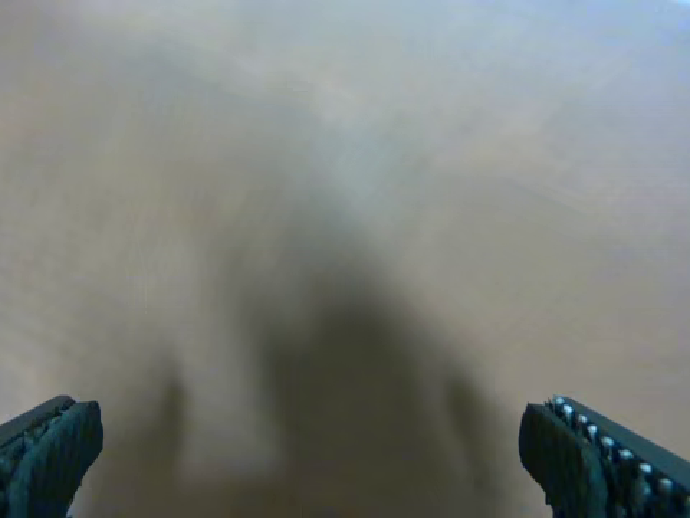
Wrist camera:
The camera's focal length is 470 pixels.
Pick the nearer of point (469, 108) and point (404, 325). Point (404, 325) is closer to the camera.
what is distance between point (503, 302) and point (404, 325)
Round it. approx 2 inches
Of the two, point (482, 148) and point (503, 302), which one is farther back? That would be point (482, 148).
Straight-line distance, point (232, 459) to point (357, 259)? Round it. Estimated: 4 inches.
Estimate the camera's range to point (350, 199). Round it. Its depth is about 9 inches.
